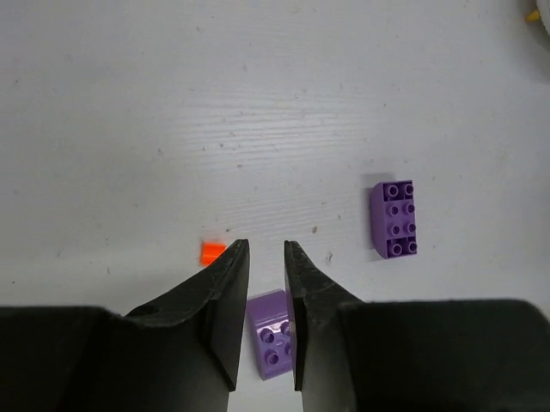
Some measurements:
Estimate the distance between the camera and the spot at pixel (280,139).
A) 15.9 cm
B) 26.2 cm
B

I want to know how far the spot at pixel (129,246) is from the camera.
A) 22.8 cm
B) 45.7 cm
A

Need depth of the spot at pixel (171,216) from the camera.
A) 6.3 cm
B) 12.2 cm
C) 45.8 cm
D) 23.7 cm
D

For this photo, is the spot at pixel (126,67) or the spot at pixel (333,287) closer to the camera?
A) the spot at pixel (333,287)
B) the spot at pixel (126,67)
A

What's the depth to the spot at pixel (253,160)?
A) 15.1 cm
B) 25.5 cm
B

